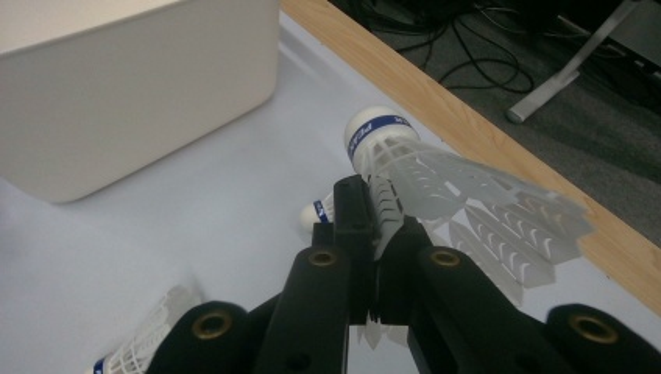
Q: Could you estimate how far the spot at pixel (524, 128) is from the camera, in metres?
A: roughly 1.327 metres
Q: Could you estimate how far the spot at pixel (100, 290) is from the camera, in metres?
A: roughly 0.256 metres
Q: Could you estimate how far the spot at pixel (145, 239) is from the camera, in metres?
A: roughly 0.280 metres
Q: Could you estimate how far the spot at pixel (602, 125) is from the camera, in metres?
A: roughly 1.386 metres
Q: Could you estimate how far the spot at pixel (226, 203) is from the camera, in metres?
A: roughly 0.306 metres
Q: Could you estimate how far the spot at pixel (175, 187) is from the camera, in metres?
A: roughly 0.307 metres
